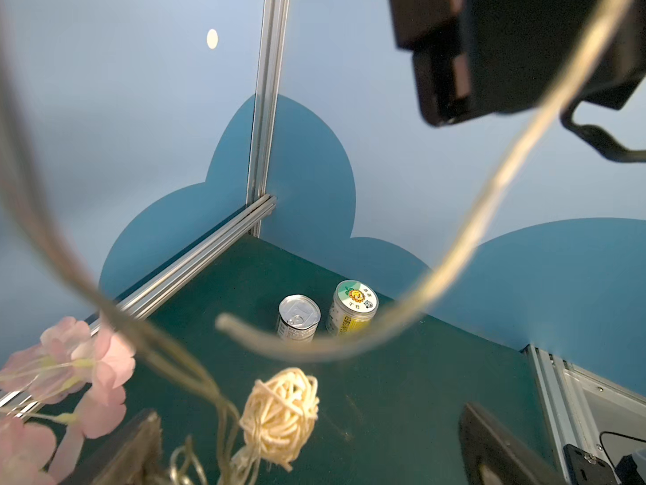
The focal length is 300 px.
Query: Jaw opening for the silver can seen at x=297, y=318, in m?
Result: Approximately 0.074 m.
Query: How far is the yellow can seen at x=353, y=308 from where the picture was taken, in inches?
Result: About 21.4 in from the camera.
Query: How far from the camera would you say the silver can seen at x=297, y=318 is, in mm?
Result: Approximately 522 mm.
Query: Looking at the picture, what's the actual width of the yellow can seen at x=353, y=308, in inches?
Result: 3.1 in
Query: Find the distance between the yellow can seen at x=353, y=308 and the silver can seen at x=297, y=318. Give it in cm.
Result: About 10.5 cm, straight-line.
